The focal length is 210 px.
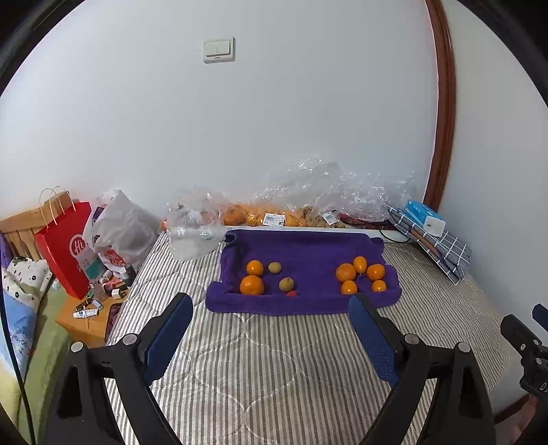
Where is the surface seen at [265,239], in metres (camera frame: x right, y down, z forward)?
(-0.012, 0.005, 0.496)

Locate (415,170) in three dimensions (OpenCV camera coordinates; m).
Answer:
(0.540, -0.251, 0.623)

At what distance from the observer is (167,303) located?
346mm

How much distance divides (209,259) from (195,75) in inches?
20.08

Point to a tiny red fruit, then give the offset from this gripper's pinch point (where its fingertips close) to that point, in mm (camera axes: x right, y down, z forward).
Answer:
[291, 293], offset (36, 61, 220)

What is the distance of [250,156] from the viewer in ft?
1.884

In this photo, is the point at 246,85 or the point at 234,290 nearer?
the point at 234,290

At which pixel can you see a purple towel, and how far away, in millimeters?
(301, 250), 488 millimeters

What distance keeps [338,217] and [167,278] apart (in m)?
0.484

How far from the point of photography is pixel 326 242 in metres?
0.503

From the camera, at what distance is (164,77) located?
41.6 centimetres

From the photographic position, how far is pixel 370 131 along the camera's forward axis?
55.2 centimetres

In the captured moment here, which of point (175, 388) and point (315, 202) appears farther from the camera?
point (315, 202)

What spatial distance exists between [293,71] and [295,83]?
39 mm

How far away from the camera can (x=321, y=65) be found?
0.442 metres

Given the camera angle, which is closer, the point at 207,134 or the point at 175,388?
the point at 175,388

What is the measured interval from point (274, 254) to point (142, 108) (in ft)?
1.893

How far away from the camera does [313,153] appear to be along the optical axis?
0.585m

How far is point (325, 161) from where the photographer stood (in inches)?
23.56

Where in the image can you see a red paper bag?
(67, 246)

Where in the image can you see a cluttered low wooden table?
(98, 322)
